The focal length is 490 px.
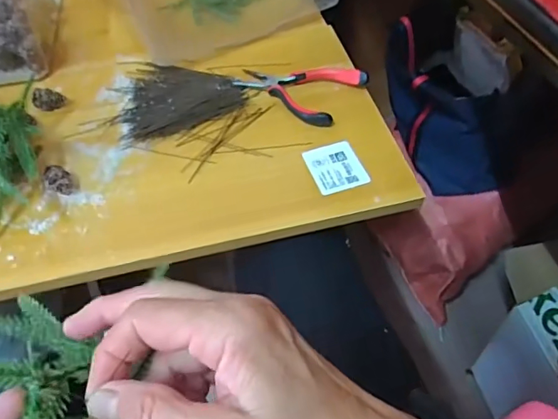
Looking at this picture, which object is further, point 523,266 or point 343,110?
point 523,266

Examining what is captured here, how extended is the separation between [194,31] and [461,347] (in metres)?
0.704

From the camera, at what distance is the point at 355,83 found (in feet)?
1.767

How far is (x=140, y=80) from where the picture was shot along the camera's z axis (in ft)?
1.875

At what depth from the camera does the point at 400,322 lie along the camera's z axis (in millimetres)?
917

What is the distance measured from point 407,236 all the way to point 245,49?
443 mm

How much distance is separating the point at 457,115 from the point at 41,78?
535 mm

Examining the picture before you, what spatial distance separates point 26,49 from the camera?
0.554 m

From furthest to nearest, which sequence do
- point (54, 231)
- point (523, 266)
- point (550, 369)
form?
point (523, 266)
point (550, 369)
point (54, 231)

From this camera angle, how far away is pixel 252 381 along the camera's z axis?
0.180 m

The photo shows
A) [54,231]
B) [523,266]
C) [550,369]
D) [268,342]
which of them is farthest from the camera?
[523,266]

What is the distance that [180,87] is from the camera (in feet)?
1.816

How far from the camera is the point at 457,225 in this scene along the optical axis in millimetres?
822

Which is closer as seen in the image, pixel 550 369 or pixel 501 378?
pixel 550 369

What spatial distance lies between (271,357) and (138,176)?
0.333 metres

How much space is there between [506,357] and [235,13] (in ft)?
2.028

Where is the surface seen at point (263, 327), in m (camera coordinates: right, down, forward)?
(-0.006, 0.047, 0.193)

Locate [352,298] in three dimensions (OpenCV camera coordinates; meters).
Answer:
(0.065, 0.079, 0.434)

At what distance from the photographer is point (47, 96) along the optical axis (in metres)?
0.534

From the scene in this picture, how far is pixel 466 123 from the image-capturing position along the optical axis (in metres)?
0.674

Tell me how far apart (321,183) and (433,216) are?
0.423 meters

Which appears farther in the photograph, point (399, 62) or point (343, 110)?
point (399, 62)

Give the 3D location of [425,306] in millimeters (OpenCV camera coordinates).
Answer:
(259, 171, 866)
